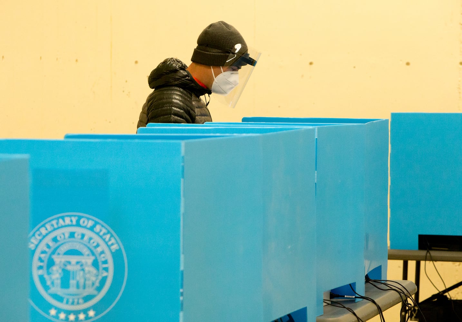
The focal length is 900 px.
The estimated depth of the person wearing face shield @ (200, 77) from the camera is 4.42m.
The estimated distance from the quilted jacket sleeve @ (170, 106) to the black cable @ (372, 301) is 1.30m.
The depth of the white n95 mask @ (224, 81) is 4.42m.
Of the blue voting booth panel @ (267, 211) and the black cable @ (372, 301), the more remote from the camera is the black cable.
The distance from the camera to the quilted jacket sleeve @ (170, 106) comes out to 4.06m.
